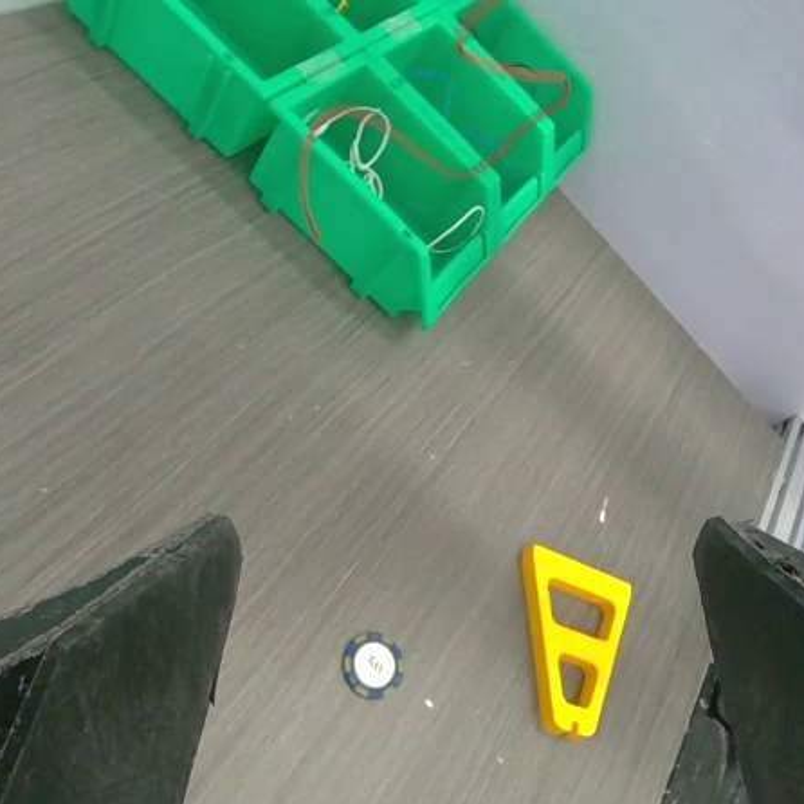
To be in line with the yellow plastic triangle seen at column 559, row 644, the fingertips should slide 5.0 cm right.
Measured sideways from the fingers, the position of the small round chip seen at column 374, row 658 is 7.0 cm left.
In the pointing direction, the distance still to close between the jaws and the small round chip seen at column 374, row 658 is 12.0 cm.
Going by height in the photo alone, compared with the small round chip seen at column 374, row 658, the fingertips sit higher.
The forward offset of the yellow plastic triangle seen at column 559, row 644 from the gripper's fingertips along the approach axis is 15.8 cm.
